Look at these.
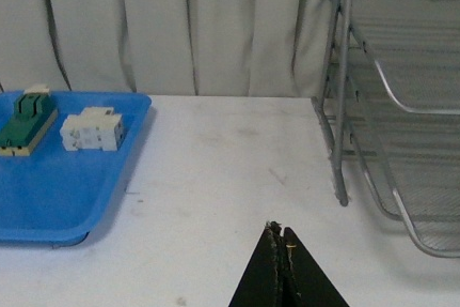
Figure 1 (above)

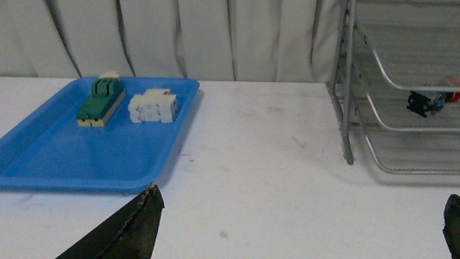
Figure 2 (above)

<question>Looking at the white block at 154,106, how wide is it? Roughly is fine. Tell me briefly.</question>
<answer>Around 9 cm across.</answer>
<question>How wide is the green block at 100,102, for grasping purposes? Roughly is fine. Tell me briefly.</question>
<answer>roughly 6 cm</answer>
